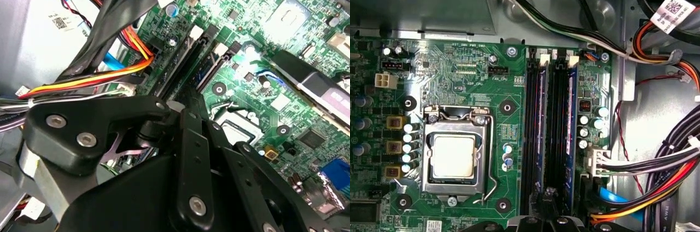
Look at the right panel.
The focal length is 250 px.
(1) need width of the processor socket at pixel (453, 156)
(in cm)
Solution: 3.1 centimeters
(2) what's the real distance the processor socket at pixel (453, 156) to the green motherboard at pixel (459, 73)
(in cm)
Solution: 6.3 centimeters
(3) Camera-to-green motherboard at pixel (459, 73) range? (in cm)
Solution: 19.0 centimeters
